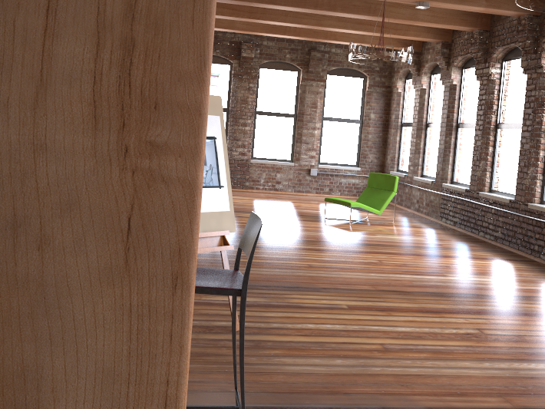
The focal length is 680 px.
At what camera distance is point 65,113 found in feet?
2.82

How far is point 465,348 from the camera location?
4580 millimetres

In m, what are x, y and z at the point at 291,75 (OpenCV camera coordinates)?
(0.41, -2.81, 14.68)

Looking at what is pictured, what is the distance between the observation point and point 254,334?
4567 millimetres

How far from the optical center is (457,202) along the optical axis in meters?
11.0

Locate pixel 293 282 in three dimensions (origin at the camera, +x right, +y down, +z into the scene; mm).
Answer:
(194, 702, 6215)

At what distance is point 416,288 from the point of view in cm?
634

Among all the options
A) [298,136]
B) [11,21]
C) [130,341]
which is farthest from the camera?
[298,136]

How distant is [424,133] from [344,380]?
976cm

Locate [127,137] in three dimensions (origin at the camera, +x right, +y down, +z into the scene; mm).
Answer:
(-184, -86, 874)

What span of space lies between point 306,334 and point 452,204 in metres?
7.11

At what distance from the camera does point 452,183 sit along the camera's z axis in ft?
37.9

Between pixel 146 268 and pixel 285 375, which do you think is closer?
pixel 146 268

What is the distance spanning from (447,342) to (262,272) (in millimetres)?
2257

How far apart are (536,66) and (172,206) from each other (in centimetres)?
873

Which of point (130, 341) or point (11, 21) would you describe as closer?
point (11, 21)

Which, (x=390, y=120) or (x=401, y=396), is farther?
(x=390, y=120)

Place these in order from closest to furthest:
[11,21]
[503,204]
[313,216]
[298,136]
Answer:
[11,21]
[503,204]
[313,216]
[298,136]

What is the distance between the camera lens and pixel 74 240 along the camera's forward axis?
880 mm

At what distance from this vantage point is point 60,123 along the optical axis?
86cm

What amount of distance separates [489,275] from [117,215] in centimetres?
685

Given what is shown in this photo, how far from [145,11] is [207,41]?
9 centimetres

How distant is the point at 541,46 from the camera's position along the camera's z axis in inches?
334
